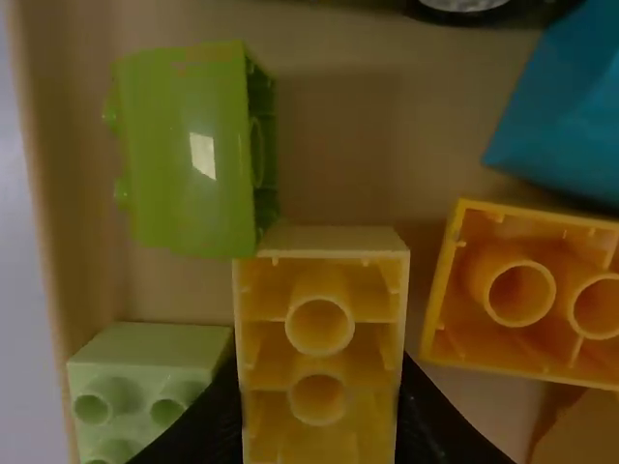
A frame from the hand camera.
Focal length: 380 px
does the spot at (22, 200) sit closer to the lens than the lime block near (189, 156) does
Write 1 for yes and 0 for no.
0
The yellow block near (320, 338) is less than 0.2m from camera, true? Write 1 for yes and 0 for no.
1
Range to the pale green block near (145, 378) (m)? Tell me briefly.
Roughly 0.084m from the viewpoint.
What's the length of the vector from the orange block near (527, 289) to the lime block near (189, 156) (m)? Tell me briefly.
I'd say 0.073m.
whether the spot at (187, 78) is farther from the viewer than the orange block near (527, 289)
Write 1 for yes and 0 for no.
0
What distance separates the spot at (466, 361) from the camera (m)? Tell me briefly.
Estimated at 0.081m.
